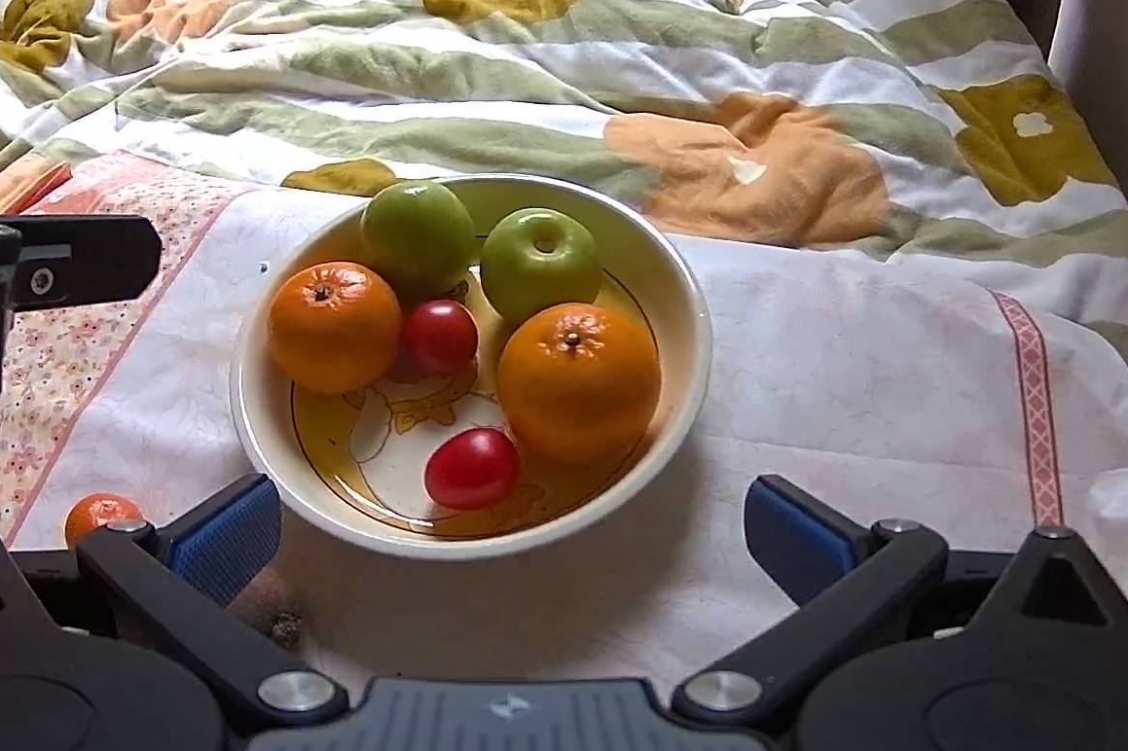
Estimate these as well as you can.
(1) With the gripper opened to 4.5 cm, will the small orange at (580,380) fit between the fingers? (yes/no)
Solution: no
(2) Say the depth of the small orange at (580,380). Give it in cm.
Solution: 25.4 cm
